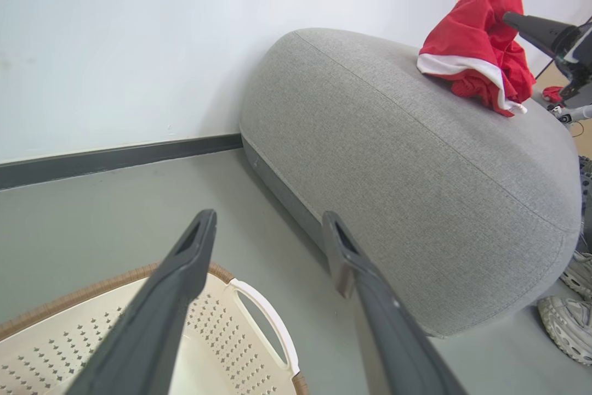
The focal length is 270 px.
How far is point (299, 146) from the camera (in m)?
0.436
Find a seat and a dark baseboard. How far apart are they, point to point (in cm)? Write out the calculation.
Seat: pixel (408, 192), depth ≈ 33.7 cm
Dark baseboard: pixel (68, 167), depth ≈ 44.3 cm
Gap in the image plane ≈ 52.2 cm
Depth gap = 44.3 - 33.7 = 10.6 cm
Straight-line distance = √(gap in the image plane² + depth gap²) = √(52.2² + 10.6²) = 53.3 cm
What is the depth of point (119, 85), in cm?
40.5
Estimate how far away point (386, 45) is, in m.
0.447
